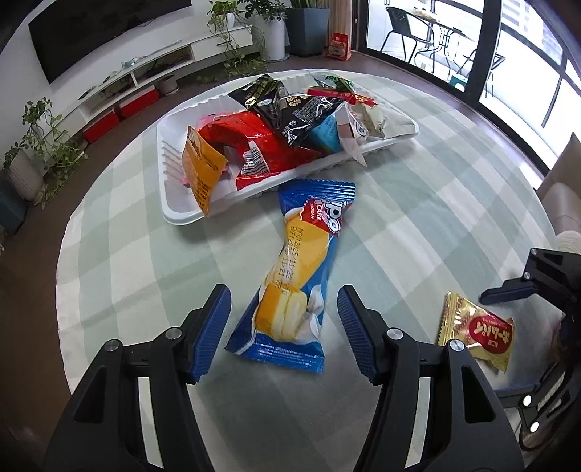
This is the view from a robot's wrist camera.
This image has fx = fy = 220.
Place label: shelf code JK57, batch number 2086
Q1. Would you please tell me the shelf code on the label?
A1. The shelf code is JK57.

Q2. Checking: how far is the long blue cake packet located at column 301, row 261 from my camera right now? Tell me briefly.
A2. The depth is 12.7 cm.

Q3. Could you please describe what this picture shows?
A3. A robot gripper with black fingers reaches over a cloth-covered table with a shiny snack packet lying on it, a white tray full of other packets behind, and a second black gripper at the right edge, in a room with plants and glass doors.

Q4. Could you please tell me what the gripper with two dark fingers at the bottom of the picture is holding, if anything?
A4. It isn't holding anything; its fingers are open.

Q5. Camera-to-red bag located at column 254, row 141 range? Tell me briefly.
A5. 17.2 cm from the camera.

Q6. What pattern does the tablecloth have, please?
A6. It has a pale green and white checked pattern.

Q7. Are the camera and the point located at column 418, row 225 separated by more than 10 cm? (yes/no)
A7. yes

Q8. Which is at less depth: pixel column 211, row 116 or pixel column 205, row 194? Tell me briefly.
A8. Pretty sure it's pixel column 205, row 194.

